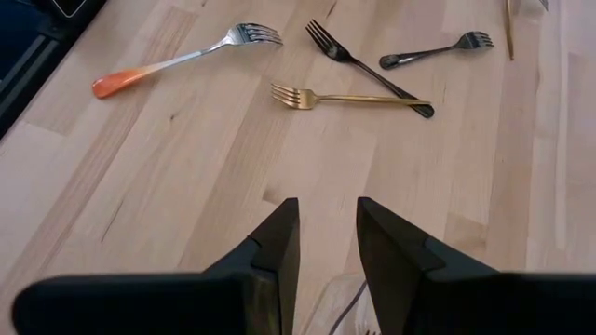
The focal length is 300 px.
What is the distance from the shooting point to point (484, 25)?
414 mm

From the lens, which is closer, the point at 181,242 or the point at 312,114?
the point at 181,242

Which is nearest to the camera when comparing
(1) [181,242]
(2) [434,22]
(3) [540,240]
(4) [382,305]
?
(4) [382,305]

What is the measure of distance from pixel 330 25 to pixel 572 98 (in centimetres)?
33.9

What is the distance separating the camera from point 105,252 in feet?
0.831

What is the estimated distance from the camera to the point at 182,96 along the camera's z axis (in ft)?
1.011

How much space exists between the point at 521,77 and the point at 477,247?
0.247 metres

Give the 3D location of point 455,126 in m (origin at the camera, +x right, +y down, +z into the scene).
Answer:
(0.188, -0.051, 0.353)

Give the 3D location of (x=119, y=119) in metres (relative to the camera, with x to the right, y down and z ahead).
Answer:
(-0.170, -0.048, 0.290)

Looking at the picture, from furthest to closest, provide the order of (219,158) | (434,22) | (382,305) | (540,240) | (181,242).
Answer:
1. (434,22)
2. (540,240)
3. (219,158)
4. (181,242)
5. (382,305)

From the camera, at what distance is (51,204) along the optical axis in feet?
0.847

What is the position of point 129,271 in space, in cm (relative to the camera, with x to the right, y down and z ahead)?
(-14.0, 8.6, 25.2)

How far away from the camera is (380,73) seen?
357mm

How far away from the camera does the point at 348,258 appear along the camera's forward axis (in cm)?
28.5

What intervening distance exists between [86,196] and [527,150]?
47.7cm

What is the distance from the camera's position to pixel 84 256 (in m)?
0.250

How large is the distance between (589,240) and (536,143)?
0.120 meters

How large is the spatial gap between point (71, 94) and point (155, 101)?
0.255 feet

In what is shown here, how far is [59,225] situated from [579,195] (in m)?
0.546

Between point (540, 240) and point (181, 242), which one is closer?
point (181, 242)

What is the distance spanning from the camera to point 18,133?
0.889 ft

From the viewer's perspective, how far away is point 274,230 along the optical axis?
3.08 inches
